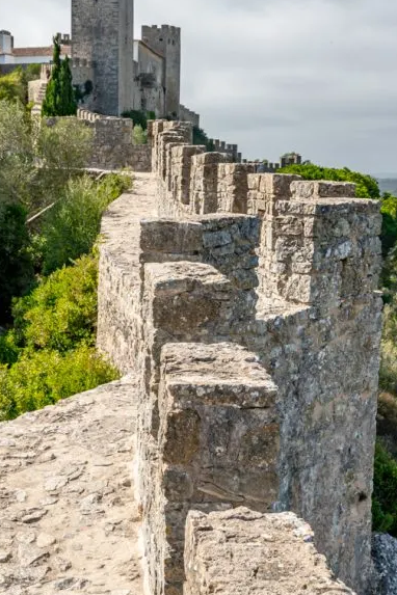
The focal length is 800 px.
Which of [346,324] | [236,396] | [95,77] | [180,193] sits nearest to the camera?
[236,396]

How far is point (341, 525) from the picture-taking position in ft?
22.1

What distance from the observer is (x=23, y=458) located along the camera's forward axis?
617 centimetres

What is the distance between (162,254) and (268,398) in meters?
2.31

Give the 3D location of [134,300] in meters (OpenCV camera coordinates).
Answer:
(-0.66, 0.03, 8.24)

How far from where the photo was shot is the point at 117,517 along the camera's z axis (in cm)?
523

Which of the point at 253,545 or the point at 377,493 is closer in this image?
the point at 253,545

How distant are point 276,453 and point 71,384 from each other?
585 cm

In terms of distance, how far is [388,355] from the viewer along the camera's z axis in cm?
2599

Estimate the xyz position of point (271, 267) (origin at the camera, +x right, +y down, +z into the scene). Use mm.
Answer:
(575, -242, 6371)

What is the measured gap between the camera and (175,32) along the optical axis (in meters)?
60.7

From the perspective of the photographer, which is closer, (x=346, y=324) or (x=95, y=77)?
(x=346, y=324)

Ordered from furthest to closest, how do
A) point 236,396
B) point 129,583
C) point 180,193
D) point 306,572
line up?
point 180,193 > point 129,583 > point 236,396 > point 306,572

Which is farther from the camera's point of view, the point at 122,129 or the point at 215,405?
the point at 122,129

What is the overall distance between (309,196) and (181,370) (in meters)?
4.40

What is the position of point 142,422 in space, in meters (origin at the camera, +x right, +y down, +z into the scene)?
(-0.33, 0.73, 4.82)

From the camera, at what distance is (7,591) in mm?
4471

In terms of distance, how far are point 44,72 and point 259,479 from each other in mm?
38061

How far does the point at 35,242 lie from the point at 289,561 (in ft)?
52.4

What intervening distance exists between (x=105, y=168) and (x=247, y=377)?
21981mm

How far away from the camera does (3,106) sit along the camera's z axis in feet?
66.7

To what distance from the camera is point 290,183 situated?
752 centimetres

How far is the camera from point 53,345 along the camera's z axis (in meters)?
11.1
